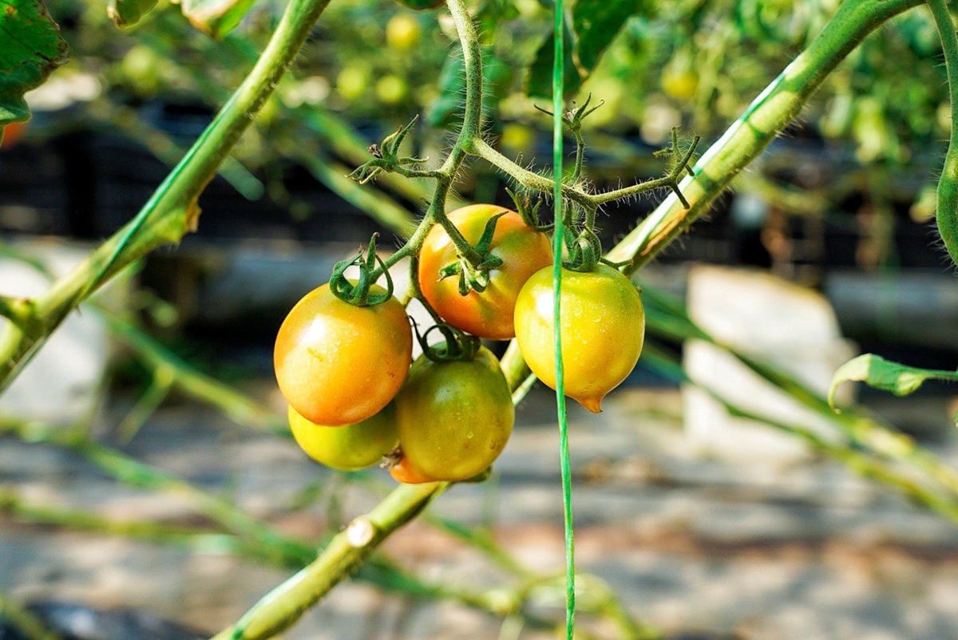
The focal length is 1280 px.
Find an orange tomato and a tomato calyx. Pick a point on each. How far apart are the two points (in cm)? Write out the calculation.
Orange tomato: at (342, 357), depth ≈ 49.2 cm
Tomato calyx: at (480, 269), depth ≈ 49.3 cm
Gap across the image ≈ 6.3 cm
Depth gap = 49.3 - 49.2 = 0.1 cm
Distance = √(gap across the image² + depth gap²) = √(6.3² + 0.1²) = 6.3 cm
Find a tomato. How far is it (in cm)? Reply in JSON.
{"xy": [583, 330], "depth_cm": 46.9}
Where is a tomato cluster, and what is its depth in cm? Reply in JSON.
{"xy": [449, 382], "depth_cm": 51.8}
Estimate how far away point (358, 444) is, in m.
0.543
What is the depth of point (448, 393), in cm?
51.5
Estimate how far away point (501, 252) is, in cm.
50.4
